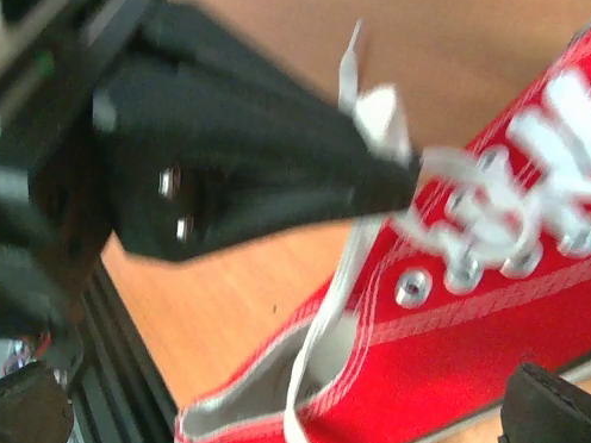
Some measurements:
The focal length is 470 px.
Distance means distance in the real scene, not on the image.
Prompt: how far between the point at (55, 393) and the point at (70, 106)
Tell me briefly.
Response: About 2 in apart.

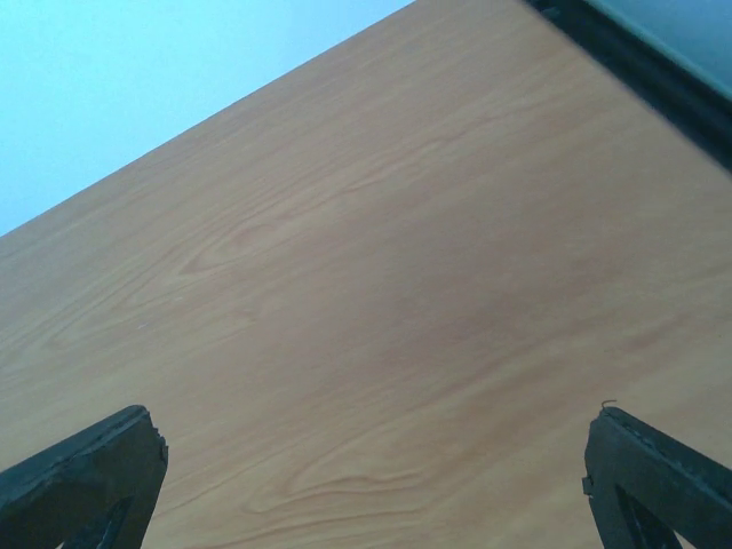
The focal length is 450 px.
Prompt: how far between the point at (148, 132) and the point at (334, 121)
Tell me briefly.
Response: About 9 in apart.

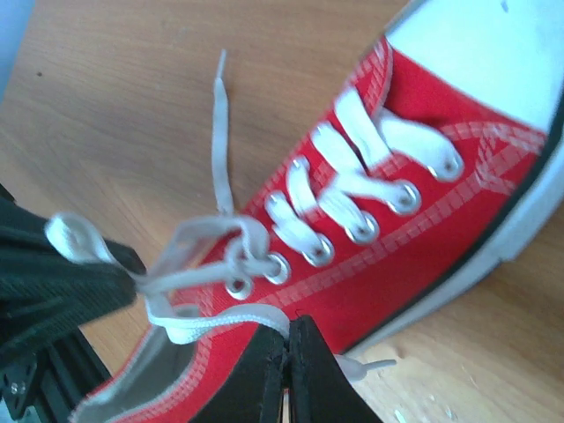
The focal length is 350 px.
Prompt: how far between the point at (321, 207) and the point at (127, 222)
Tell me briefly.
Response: About 8 in apart.

